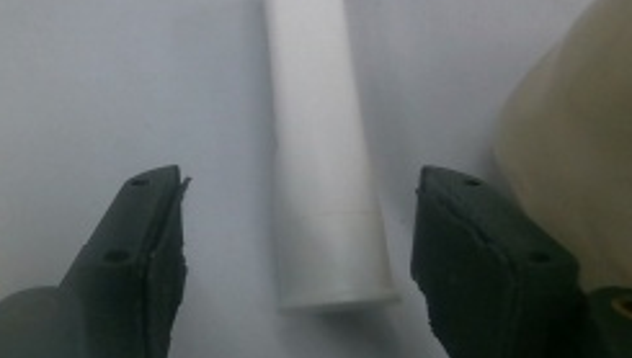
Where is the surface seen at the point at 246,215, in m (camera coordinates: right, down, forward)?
(-0.018, 0.009, 0.140)

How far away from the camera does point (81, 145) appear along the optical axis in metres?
0.142

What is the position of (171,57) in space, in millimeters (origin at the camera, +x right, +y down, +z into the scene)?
(-40, -33, 150)

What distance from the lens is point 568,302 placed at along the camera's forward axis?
0.074 metres

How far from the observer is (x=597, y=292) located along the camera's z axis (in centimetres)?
7.4

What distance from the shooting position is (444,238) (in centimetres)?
9.0

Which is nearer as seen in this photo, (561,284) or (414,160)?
(561,284)

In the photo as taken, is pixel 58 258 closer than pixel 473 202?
No

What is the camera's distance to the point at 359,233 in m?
0.117

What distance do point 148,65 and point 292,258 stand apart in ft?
0.230

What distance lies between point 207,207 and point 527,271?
8.6 centimetres

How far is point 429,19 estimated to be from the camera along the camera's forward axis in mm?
159

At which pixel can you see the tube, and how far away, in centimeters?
[321,163], 12.2 centimeters

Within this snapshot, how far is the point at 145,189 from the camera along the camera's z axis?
0.290 ft

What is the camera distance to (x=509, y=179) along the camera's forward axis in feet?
0.460

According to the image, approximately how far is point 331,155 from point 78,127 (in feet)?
0.229

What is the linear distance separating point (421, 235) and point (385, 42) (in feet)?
0.224

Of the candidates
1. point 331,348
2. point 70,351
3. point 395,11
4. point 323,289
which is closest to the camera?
point 70,351
